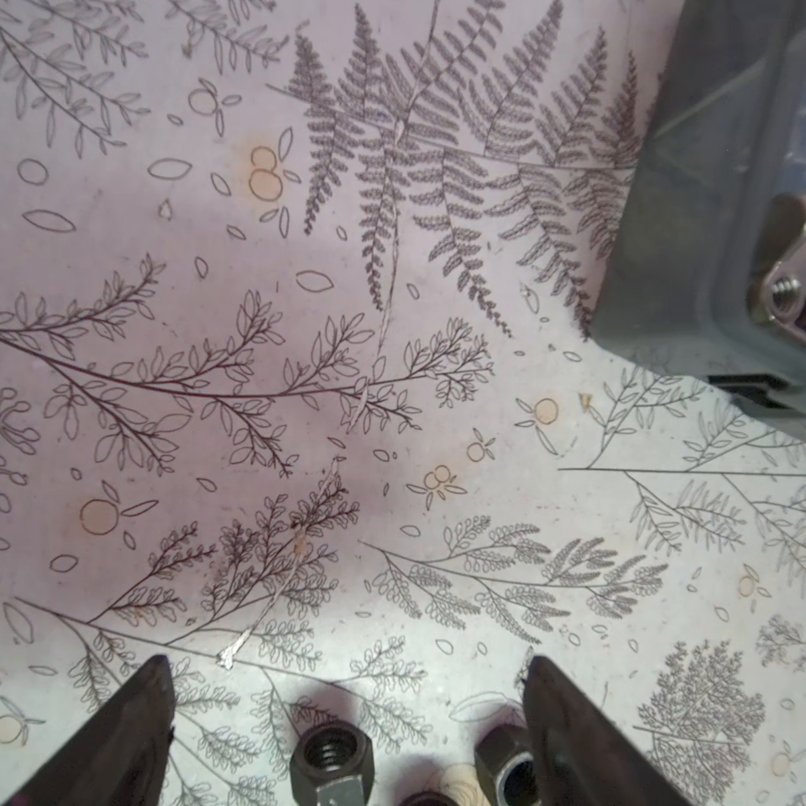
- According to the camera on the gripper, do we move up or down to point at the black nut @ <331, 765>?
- down
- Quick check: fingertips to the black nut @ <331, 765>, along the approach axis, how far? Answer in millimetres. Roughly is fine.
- ~9 mm
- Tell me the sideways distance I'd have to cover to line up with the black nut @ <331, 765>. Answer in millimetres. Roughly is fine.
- left by 5 mm
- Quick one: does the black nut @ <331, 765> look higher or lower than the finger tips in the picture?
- lower
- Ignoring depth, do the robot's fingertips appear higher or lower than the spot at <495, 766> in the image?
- higher
